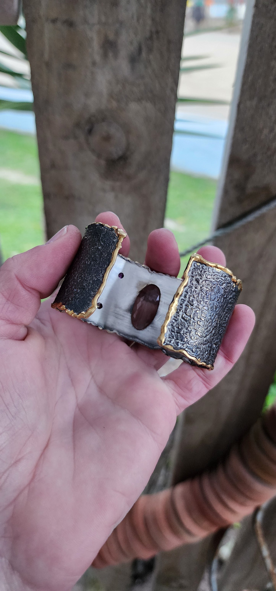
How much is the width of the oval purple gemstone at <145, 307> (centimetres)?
Somewhere near 0.8 cm.
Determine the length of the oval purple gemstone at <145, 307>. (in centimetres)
It's about 1.6 cm long.
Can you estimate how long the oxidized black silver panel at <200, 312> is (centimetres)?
That's around 3.0 cm.
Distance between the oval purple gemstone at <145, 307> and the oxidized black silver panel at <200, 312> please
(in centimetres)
Roughly 2.4 cm in a straight line.
